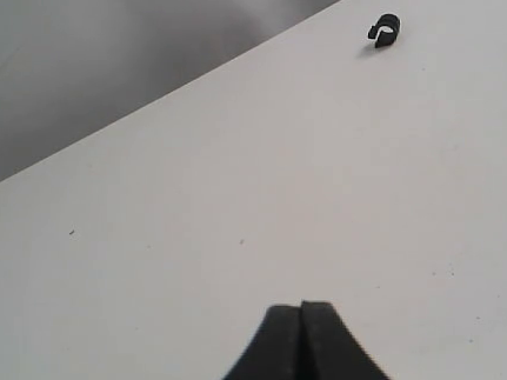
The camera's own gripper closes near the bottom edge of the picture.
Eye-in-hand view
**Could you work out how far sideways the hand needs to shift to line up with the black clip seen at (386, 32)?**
8.1 centimetres to the right

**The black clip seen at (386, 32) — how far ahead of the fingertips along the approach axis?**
Roughly 43.7 centimetres

